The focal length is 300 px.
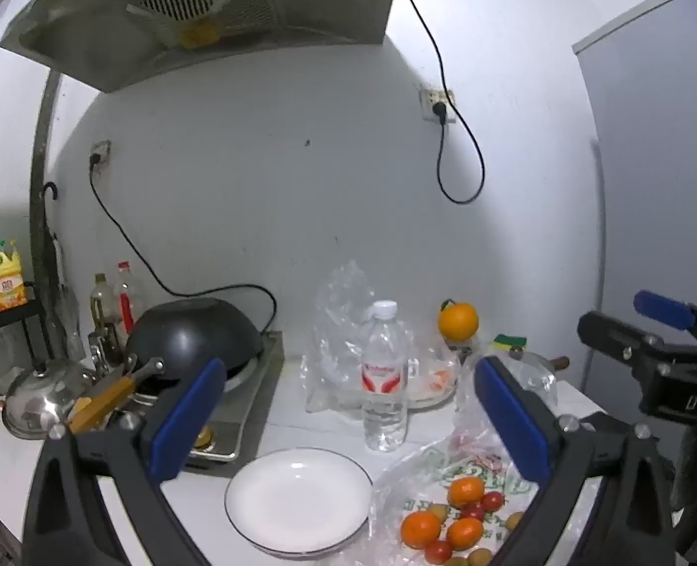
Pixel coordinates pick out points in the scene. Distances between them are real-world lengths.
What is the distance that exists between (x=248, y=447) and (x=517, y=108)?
1.016 m

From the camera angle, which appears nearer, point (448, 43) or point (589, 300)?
point (448, 43)

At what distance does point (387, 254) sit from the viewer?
2.356 feet

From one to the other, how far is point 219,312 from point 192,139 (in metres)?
0.478

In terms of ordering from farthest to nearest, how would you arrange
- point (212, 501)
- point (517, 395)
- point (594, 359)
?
point (594, 359) → point (212, 501) → point (517, 395)

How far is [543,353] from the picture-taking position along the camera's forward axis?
2.537ft

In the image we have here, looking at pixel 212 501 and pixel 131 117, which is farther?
pixel 131 117

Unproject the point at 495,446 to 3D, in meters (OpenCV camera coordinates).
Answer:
(0.191, 0.216, 0.319)

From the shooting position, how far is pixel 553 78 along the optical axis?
2.060ft

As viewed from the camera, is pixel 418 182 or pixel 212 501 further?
pixel 418 182

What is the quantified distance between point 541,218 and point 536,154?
0.606ft

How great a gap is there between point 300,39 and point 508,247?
78.5 cm

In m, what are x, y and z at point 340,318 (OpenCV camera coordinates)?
(-0.012, 0.056, 0.477)

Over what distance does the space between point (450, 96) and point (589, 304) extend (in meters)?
0.772

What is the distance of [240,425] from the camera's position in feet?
1.175

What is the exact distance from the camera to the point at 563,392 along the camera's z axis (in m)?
0.470

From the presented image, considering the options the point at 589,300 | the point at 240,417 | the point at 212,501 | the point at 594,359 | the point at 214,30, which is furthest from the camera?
the point at 589,300

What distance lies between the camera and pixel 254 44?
595 mm

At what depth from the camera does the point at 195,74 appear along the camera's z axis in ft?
2.035

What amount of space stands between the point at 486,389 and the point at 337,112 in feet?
2.376

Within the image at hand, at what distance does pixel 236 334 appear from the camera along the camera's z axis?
54.0 centimetres

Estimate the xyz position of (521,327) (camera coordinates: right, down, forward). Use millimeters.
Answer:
(491, 129, 757)

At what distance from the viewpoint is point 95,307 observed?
2.029ft
